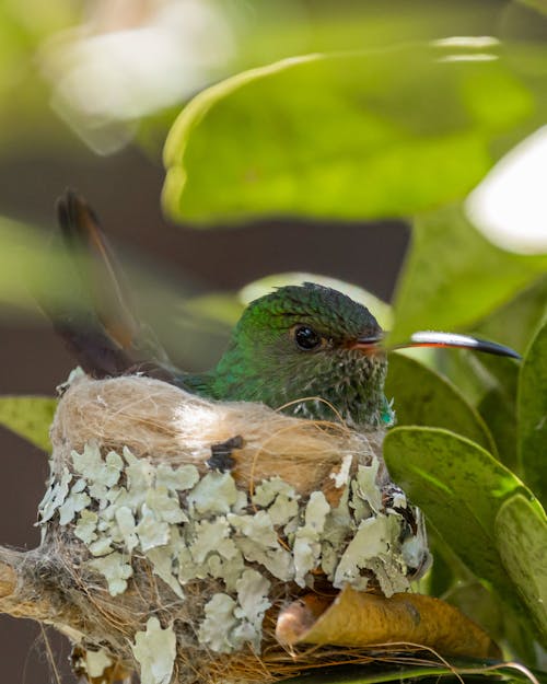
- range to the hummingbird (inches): 7.4
